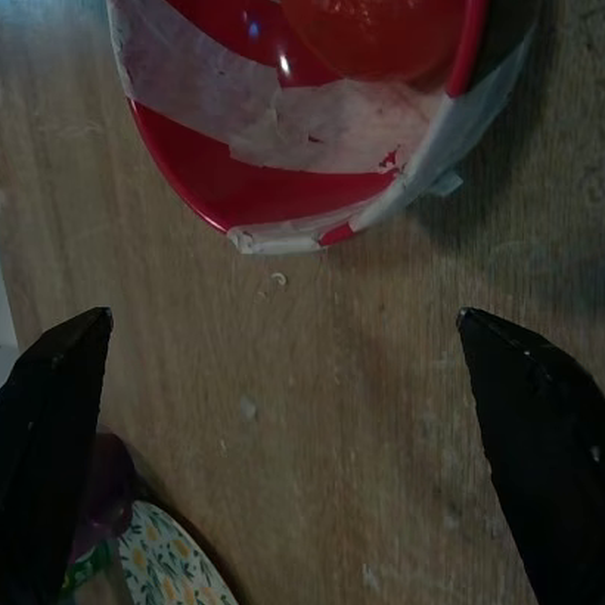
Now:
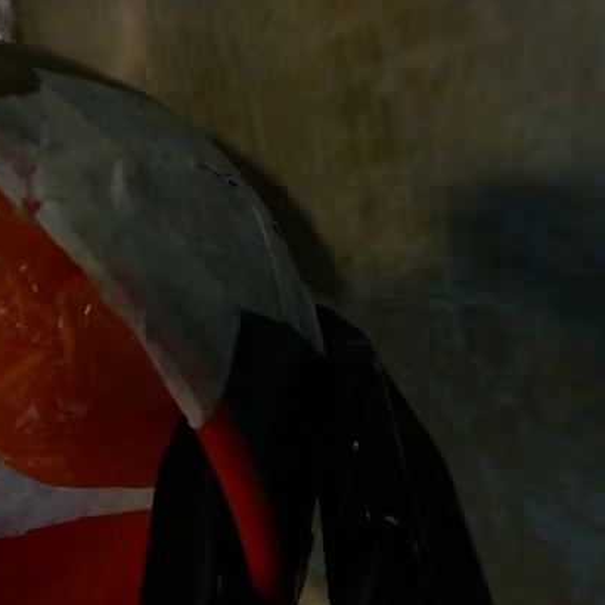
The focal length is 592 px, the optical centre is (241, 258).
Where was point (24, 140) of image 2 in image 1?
out of view
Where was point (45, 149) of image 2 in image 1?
out of view
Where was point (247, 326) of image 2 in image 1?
on the gripper
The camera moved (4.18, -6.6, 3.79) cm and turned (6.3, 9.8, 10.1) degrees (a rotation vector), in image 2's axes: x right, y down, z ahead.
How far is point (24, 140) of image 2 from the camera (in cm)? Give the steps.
Match in image 1: out of view, so can't triangulate
Depth ≈ 6.4 cm
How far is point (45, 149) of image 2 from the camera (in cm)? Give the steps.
Match in image 1: out of view, so can't triangulate
Depth ≈ 6.4 cm
